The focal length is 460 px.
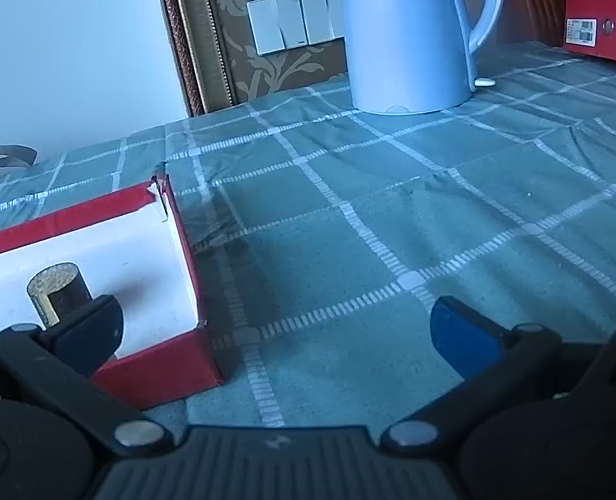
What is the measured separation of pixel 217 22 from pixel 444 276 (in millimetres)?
596

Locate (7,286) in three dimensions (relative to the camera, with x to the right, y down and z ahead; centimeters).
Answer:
(-22.1, 3.4, 29.7)

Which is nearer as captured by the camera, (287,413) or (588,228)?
(287,413)

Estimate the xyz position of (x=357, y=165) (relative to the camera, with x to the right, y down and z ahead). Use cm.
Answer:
(4.3, -7.2, 39.9)

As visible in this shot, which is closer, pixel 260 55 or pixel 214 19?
pixel 214 19

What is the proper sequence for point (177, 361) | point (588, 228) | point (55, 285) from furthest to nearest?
1. point (588, 228)
2. point (55, 285)
3. point (177, 361)

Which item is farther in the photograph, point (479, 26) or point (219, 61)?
point (219, 61)

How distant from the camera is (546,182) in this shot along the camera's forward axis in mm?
314

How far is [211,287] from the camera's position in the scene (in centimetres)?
27.8

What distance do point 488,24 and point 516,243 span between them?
0.326m

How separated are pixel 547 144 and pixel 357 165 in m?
0.170

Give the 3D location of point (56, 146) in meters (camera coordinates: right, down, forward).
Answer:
(-0.434, -0.169, 0.710)

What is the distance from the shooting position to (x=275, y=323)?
240 millimetres

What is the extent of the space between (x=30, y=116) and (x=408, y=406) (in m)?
0.765

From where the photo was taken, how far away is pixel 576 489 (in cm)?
4.6

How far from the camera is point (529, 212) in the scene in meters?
0.285

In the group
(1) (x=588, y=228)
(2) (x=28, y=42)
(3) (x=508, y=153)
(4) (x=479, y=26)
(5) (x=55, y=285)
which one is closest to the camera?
(5) (x=55, y=285)

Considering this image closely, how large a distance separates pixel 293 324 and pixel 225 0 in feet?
1.997

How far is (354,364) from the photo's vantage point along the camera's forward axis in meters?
0.208

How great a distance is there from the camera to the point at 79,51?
0.652 metres

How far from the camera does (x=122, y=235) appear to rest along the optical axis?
1.101 ft

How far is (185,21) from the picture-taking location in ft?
2.103

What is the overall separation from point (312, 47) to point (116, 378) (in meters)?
0.685
